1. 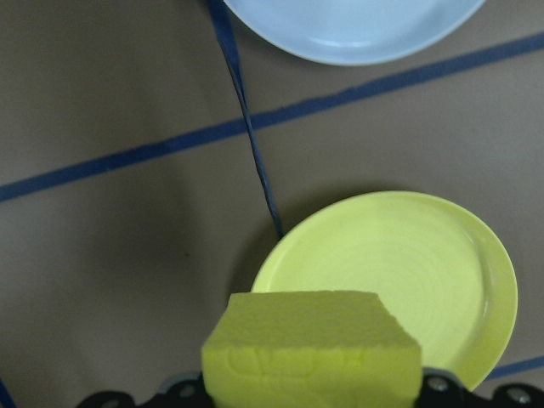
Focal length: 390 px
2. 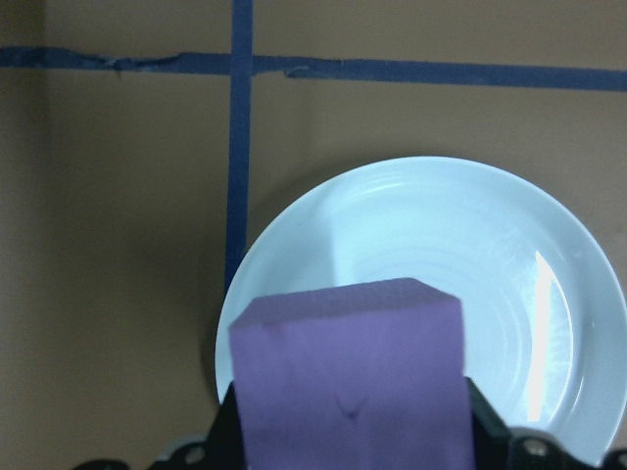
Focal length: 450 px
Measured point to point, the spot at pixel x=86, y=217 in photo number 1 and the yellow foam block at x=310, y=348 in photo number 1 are 21 centimetres apart.
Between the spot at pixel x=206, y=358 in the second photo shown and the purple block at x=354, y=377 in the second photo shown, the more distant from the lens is the spot at pixel x=206, y=358 in the second photo shown.
